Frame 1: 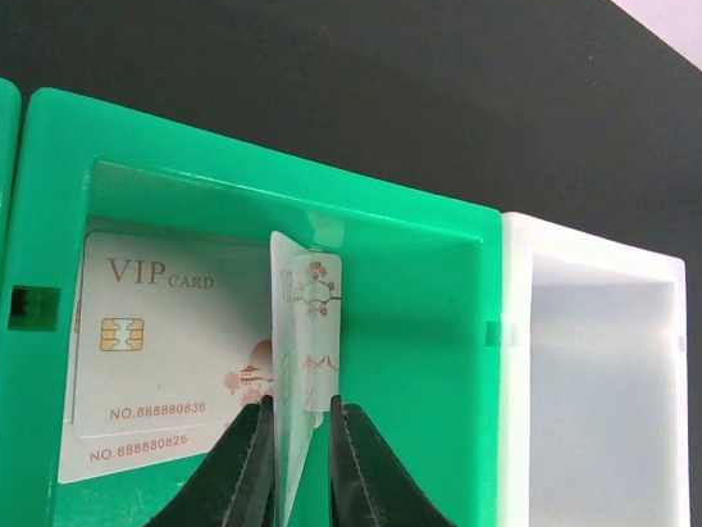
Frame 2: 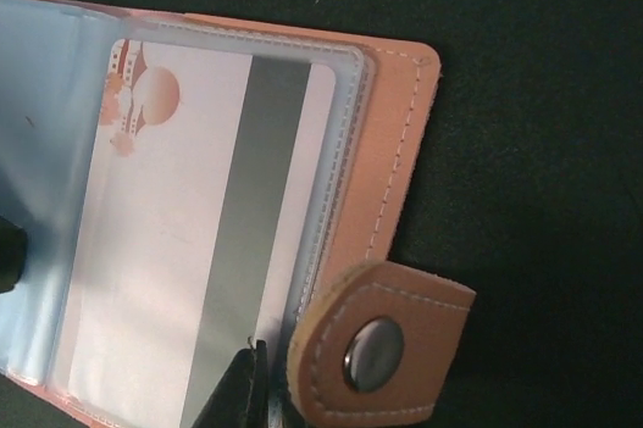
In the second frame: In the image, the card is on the left.
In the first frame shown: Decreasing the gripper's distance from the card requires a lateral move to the left.
